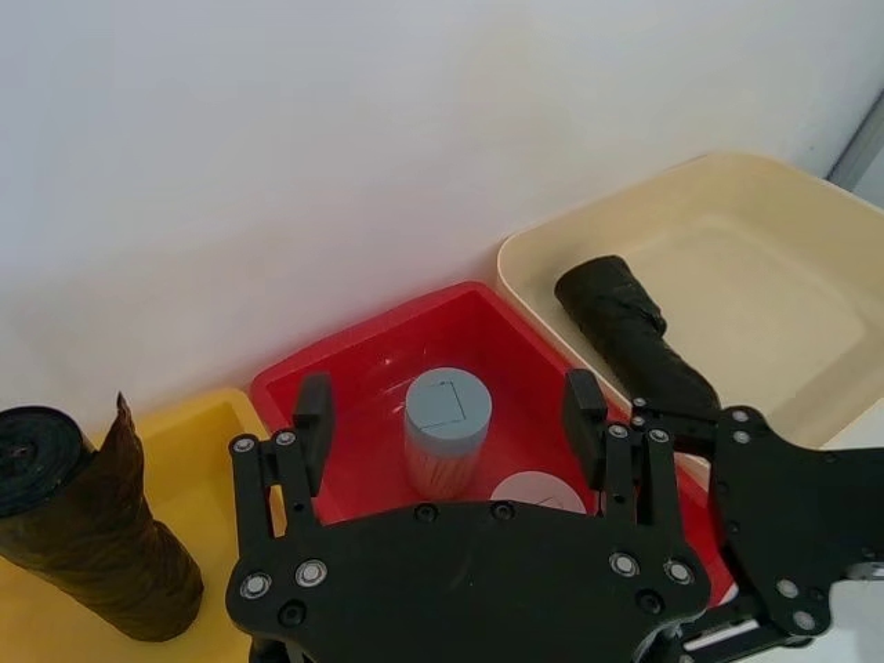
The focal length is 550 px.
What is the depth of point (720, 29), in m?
0.423
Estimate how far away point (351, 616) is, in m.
0.091
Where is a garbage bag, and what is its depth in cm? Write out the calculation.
Location: (636, 339)
Edge pixels: (608, 366), (666, 323)
Size in pixels = √((666 - 608)² + (366 - 323)²) = 72 px
Real size ≈ 5.9 cm
Depth = focal length · real size / size in pixels = 550 · 5.9 / 72 = 45.1 cm
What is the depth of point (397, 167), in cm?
32.7
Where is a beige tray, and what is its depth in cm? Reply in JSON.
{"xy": [774, 276], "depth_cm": 53.1}
